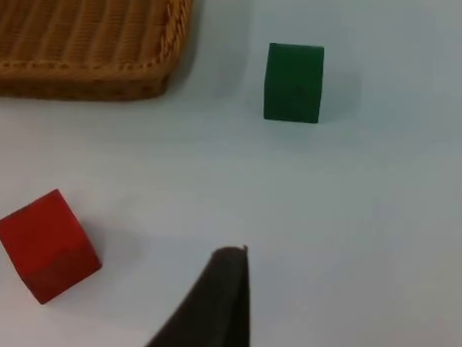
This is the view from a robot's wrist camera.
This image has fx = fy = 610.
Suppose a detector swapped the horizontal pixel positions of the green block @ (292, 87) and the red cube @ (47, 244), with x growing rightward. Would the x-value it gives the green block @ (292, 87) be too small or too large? Too small
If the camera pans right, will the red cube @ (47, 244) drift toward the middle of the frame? No
